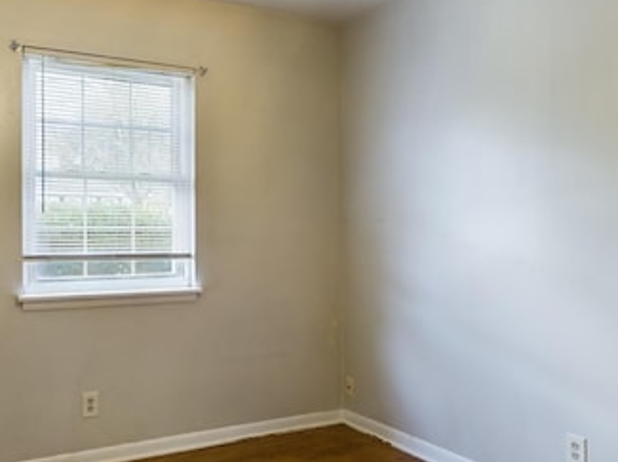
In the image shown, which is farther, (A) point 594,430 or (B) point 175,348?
(B) point 175,348

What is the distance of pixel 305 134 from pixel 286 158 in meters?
0.21

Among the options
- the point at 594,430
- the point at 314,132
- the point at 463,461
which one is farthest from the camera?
the point at 314,132

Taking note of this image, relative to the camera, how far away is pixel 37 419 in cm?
312

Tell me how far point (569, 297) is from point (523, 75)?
101cm

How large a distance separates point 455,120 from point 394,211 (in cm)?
65

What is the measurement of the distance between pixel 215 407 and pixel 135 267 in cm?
93

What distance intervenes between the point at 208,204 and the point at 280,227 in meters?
0.50

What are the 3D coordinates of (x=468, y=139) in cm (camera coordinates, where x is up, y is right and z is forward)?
(45, 78, 326)

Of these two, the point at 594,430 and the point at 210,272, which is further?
the point at 210,272

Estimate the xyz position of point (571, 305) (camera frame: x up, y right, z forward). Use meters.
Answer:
(-0.31, 1.09, 2.81)

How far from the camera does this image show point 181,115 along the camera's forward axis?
3.59m

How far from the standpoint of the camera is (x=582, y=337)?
277 centimetres

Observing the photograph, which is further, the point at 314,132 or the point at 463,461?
the point at 314,132

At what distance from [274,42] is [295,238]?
119 cm

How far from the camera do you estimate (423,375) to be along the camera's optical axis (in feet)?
11.6

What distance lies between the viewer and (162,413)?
3.48 metres

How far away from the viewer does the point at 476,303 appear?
324 centimetres

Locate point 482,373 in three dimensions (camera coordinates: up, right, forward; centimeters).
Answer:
(-68, 82, 320)

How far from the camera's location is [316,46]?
13.3 ft

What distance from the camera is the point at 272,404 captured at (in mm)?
3877

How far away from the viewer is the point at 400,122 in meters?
3.68

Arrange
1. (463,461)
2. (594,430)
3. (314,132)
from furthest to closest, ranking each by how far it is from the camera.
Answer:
1. (314,132)
2. (463,461)
3. (594,430)
